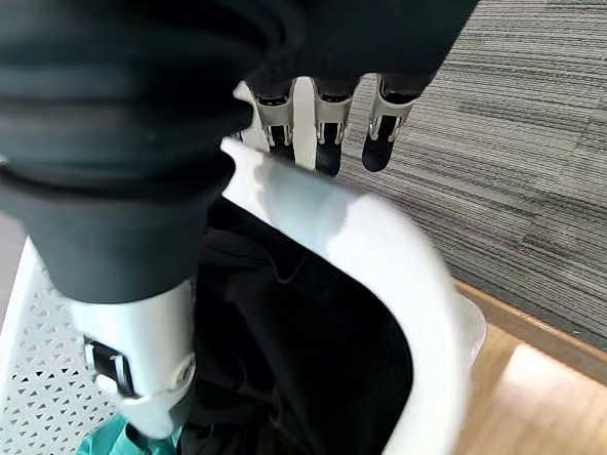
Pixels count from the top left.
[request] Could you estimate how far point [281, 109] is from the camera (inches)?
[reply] Somewhere near 5.4 inches.
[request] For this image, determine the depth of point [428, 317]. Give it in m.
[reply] 0.085 metres from the camera.
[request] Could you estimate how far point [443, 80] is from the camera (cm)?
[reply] The camera is 72.6 centimetres from point [443, 80].
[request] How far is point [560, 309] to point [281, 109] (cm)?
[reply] I get 61.1 centimetres.
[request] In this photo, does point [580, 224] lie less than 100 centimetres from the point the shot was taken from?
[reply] yes
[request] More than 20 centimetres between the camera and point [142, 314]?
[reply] no
